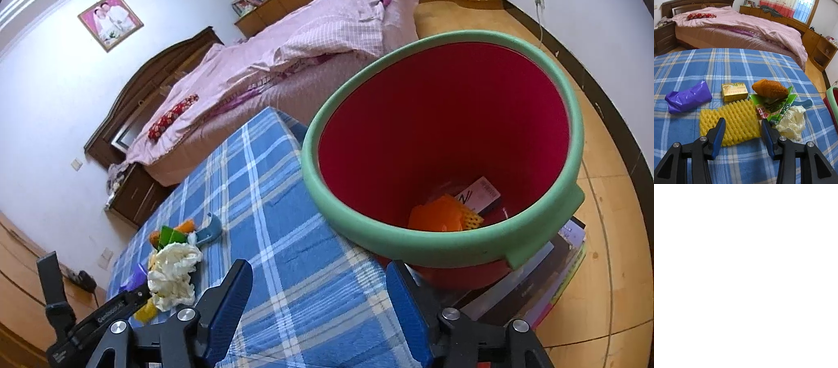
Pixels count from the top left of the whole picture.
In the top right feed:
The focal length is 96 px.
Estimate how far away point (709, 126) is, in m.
0.113
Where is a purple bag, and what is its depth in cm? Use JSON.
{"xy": [688, 99], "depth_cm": 12.4}
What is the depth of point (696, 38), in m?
0.921
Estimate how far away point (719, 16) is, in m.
1.086
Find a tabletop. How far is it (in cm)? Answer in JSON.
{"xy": [668, 67], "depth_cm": 18.3}
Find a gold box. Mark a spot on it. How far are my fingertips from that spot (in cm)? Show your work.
Where the fingertips would meet: pixel (744, 120), depth ≈ 13.1 cm
Gold box: pixel (734, 92), depth ≈ 15.2 cm
Forward = object depth − fingertip depth = 15.2 − 13.1 = 2.1 cm
Right of the fingertips ≈ -1.6 cm
Down from the fingertips ≈ -4.1 cm
Total distance = √(forward² + right² + down²) = √(2.1² + (-1.6)² + (-4.1)²) = 4.9 cm
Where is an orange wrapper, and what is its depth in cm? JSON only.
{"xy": [770, 88], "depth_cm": 13.4}
